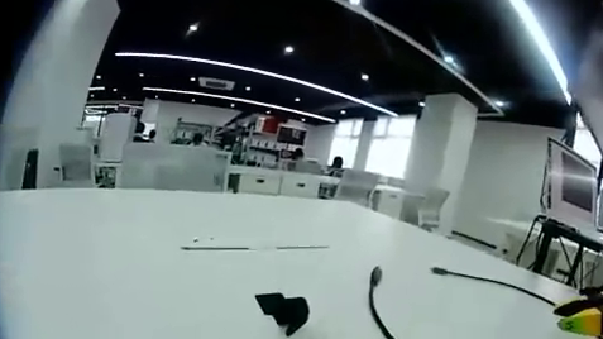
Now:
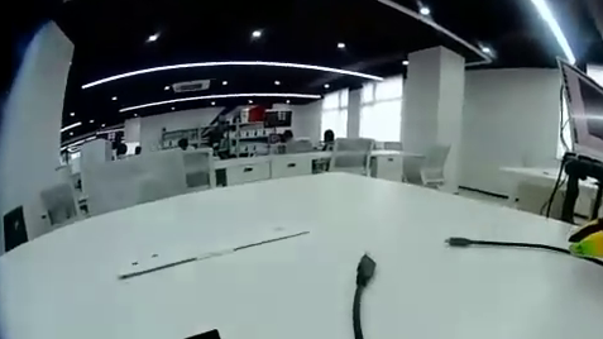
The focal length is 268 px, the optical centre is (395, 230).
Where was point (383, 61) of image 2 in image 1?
[401, 98]
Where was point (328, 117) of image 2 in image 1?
[339, 142]
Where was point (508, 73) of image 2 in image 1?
[516, 129]
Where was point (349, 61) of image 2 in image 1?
[369, 92]
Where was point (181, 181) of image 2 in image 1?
[207, 178]
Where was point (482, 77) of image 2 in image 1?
[491, 129]
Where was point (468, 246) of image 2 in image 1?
[446, 275]
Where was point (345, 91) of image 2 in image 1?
[360, 121]
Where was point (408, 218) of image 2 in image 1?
[405, 249]
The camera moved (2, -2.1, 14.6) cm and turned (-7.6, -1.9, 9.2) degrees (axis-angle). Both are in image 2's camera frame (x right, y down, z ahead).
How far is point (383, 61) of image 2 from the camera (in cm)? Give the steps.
Same point in image 1: (401, 98)
Lens distortion: too large to triangulate
Depth ≈ 458.6 cm
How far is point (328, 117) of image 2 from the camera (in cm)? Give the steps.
Same point in image 1: (339, 142)
Lens distortion: too large to triangulate
Depth ≈ 597.6 cm
